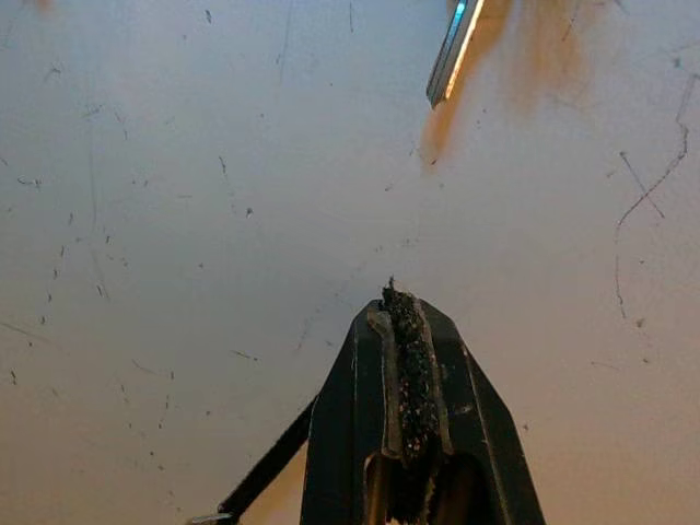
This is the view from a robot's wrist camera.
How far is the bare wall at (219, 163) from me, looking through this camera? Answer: 5.3 inches
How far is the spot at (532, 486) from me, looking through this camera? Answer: 2.6 inches
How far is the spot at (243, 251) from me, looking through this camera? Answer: 5.6 inches
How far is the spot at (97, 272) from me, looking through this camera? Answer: 6.3 inches
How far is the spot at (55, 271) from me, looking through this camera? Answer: 6.6 inches
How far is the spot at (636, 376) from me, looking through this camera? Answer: 4.9 inches
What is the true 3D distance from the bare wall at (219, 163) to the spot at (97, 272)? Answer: 2.7 inches
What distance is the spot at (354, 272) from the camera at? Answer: 5.3 inches
